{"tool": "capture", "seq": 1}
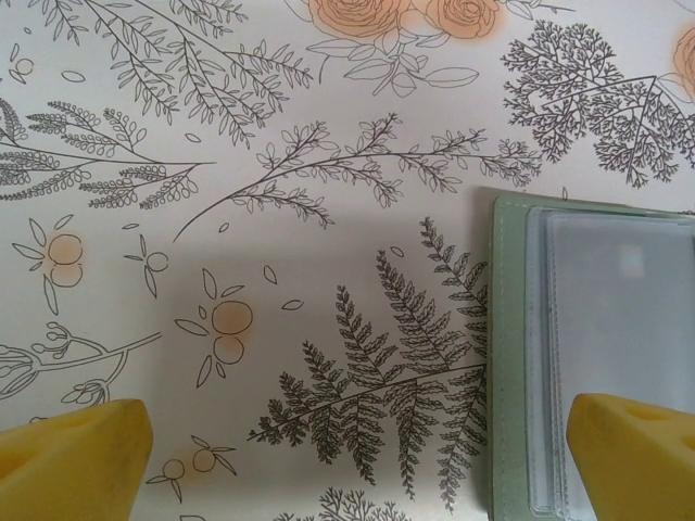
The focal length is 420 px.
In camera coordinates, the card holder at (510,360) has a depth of 13 cm.
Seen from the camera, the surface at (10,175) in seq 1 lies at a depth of 14 cm.
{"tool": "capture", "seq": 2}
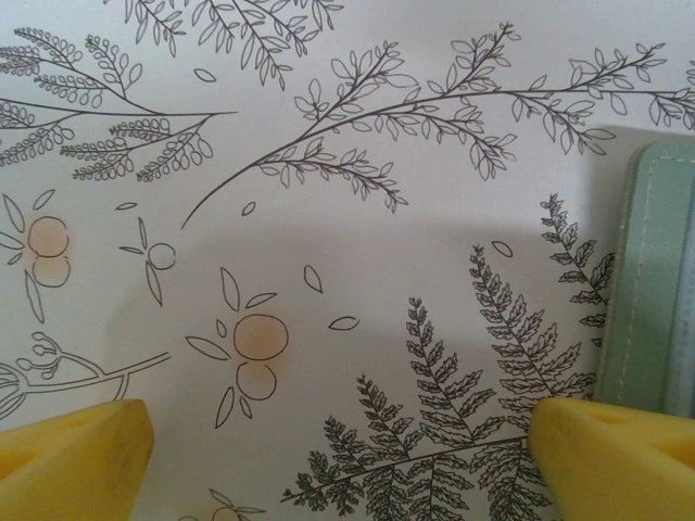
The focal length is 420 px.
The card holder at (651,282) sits 8 cm from the camera.
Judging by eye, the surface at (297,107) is 10 cm from the camera.
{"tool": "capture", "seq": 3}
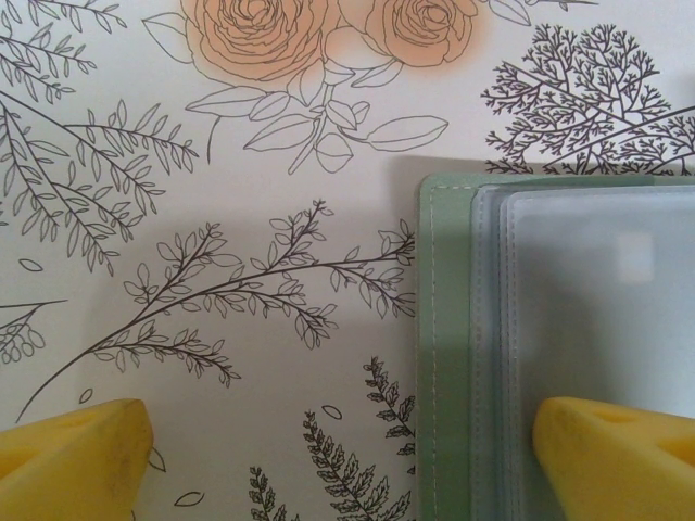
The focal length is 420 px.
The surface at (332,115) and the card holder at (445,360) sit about 7 cm from each other.
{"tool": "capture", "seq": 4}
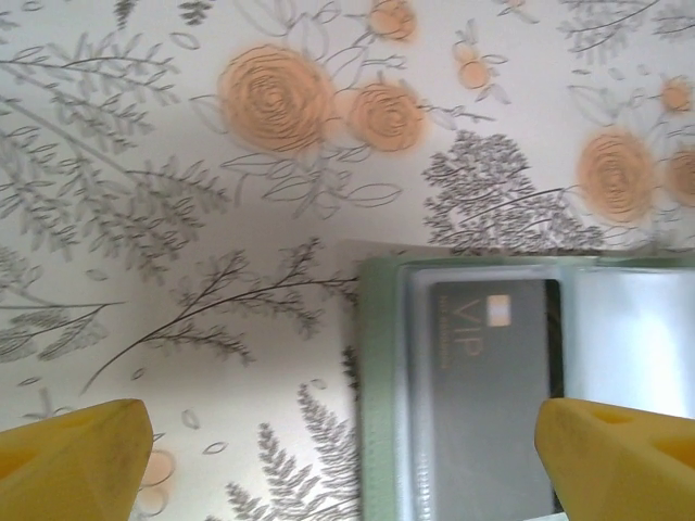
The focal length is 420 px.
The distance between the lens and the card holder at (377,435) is 15 cm.
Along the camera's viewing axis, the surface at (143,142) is 14 cm out.
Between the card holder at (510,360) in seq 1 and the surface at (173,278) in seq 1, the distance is 11 cm.
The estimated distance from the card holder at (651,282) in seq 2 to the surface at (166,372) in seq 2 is 11 cm.
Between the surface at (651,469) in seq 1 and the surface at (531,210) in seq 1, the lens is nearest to the surface at (651,469) in seq 1.
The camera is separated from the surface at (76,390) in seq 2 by 10 cm.
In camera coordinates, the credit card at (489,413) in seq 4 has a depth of 15 cm.
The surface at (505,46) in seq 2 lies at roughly 9 cm from the camera.
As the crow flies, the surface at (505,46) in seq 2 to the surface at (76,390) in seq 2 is 13 cm.
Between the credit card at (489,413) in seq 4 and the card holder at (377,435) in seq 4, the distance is 4 cm.
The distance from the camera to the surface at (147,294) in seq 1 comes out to 13 cm.
